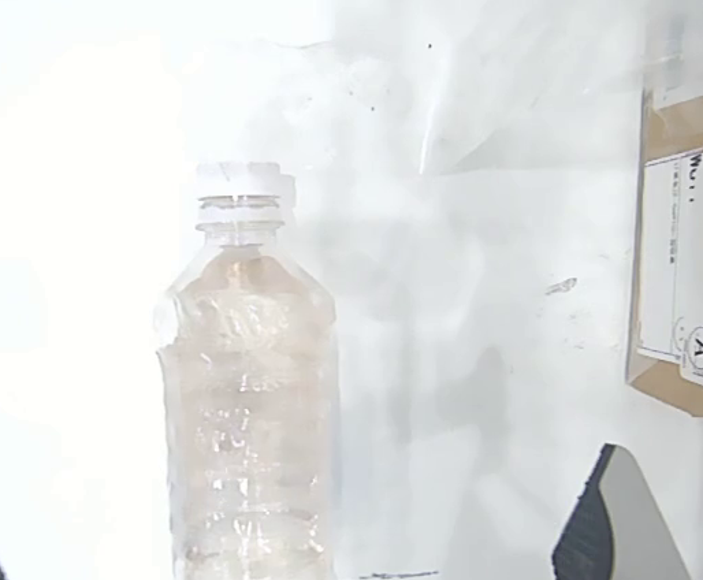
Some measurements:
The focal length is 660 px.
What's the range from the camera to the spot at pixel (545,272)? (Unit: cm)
29.0 centimeters.
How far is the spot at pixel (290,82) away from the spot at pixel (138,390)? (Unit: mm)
138 millimeters.
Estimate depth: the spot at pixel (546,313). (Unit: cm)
29.2 centimeters.
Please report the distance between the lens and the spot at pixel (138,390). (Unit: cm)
27.1 centimeters.
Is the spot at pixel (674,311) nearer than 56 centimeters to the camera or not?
Yes.
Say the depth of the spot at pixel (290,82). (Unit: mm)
267 millimeters.
